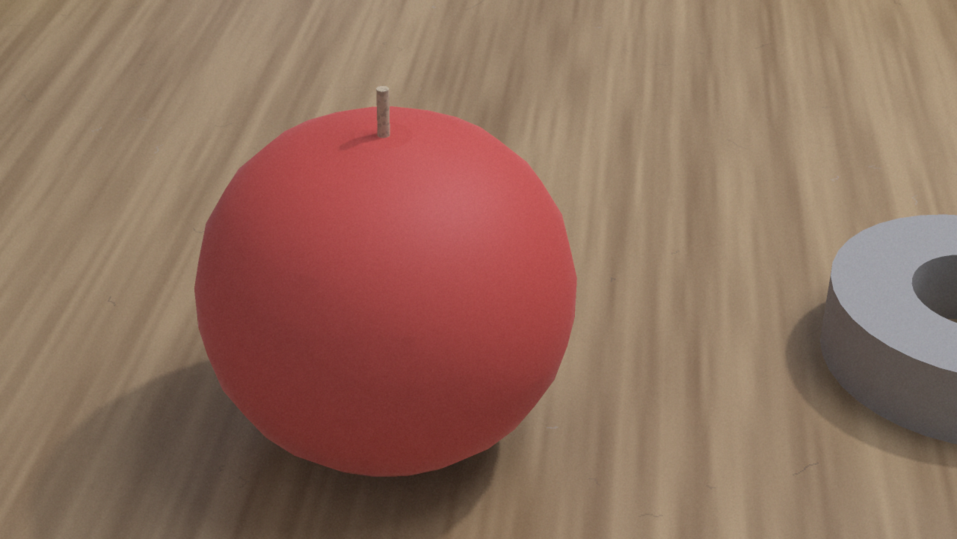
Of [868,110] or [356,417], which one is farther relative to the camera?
[868,110]

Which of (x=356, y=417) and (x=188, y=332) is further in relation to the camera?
(x=188, y=332)

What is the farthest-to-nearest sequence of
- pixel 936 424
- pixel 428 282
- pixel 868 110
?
pixel 868 110 → pixel 936 424 → pixel 428 282

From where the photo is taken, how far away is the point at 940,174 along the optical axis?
1.467ft

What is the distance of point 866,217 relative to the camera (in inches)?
16.79

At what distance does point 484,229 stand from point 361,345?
3.3 centimetres

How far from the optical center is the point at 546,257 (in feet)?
1.004

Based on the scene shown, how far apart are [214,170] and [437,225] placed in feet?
0.549

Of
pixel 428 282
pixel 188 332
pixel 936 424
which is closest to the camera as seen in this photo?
pixel 428 282

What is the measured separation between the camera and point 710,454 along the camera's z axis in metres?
0.341

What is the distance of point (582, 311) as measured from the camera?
15.22 inches

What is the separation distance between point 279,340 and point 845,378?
0.140 meters

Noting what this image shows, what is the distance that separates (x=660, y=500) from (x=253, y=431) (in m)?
0.092

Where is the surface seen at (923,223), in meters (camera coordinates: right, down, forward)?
(0.112, -0.012, 0.388)

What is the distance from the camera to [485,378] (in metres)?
0.298

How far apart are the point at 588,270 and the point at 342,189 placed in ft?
0.398

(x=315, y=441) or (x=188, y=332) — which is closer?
(x=315, y=441)

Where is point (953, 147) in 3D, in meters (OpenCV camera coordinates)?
(0.142, -0.036, 0.461)

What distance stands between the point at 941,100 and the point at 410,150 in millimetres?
245

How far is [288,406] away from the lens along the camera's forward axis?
300 millimetres

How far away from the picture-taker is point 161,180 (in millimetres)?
438

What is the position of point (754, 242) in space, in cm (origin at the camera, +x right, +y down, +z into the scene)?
(7.4, -0.7, 41.5)

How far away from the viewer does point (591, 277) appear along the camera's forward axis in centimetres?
40.0
